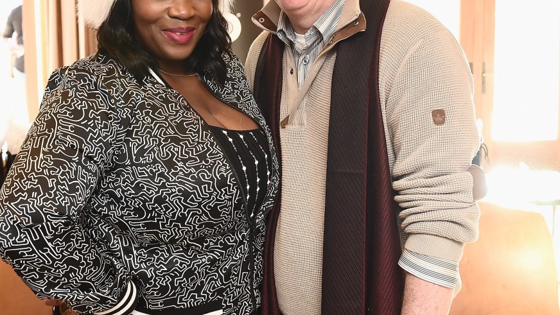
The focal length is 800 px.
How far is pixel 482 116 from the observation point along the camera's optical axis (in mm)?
6912

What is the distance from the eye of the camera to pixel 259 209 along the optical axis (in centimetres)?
144

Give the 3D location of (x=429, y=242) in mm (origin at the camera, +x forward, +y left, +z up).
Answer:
(1268, -238, -135)

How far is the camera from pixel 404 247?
4.30ft

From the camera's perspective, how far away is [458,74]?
1277 mm

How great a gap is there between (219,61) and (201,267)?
0.41m

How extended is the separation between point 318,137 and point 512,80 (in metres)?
5.89

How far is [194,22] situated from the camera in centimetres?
147

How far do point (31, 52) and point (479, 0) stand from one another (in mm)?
3721

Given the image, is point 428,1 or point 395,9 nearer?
point 395,9

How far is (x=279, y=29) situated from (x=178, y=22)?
0.59ft

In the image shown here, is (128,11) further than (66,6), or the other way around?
(66,6)

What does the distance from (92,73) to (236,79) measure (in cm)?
31

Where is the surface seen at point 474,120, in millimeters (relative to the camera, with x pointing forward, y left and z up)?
(1284, -316, 59)

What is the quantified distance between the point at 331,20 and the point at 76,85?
1.45 ft

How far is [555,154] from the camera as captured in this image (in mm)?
6916

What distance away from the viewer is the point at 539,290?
91.7 inches

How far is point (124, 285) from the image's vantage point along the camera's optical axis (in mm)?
1366

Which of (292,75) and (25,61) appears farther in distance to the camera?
(25,61)

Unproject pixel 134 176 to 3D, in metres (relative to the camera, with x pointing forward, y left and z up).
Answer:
(1.33, 0.24, -0.03)

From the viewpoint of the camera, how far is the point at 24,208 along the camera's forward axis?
1237mm
